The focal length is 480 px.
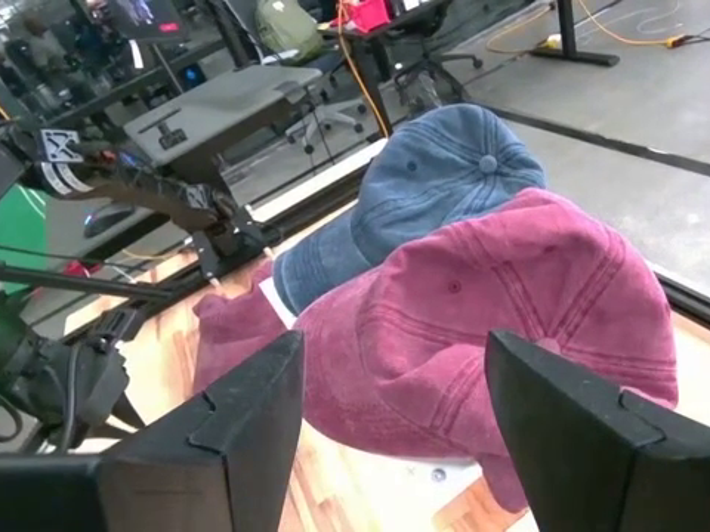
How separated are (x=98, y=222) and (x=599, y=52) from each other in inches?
126.98

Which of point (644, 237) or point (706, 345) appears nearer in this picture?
point (706, 345)

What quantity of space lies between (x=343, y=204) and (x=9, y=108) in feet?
11.671

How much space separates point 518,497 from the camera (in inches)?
9.87

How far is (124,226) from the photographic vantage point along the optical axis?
109.0 centimetres

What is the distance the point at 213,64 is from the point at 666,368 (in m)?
3.772

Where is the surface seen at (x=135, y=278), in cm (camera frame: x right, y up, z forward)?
(-44.4, -2.5, 96.8)

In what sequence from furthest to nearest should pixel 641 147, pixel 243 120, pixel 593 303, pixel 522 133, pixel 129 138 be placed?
pixel 522 133 → pixel 641 147 → pixel 129 138 → pixel 243 120 → pixel 593 303

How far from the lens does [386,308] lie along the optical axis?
296 millimetres

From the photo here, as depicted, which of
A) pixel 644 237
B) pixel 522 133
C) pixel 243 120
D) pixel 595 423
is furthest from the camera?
pixel 522 133

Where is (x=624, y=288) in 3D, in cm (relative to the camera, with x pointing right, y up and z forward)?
(15.7, -1.3, 27.7)

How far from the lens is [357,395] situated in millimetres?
298

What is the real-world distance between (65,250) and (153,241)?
0.203 m

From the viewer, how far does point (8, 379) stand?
1.238ft

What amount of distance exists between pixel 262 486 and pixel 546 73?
3.599 meters

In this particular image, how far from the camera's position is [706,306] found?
0.452m

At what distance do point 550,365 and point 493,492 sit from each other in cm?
21.0

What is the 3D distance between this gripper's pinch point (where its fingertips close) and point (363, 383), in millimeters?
194

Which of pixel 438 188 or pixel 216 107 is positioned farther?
pixel 216 107

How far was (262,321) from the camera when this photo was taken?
622 millimetres

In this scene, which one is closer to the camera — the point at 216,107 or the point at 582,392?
the point at 582,392

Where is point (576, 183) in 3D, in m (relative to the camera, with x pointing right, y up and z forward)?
(0.994, 0.369, 2.148)

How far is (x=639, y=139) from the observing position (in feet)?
7.282

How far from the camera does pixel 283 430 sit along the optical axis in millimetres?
86

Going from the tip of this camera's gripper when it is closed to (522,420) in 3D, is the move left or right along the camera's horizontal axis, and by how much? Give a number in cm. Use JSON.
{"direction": "right", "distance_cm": 2.0}

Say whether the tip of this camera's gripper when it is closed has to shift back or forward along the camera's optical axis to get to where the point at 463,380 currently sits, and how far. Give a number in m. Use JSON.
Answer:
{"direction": "forward", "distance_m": 0.146}

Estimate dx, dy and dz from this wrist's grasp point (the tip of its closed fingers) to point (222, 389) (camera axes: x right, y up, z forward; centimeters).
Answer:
(-3.2, -0.1, -3.4)
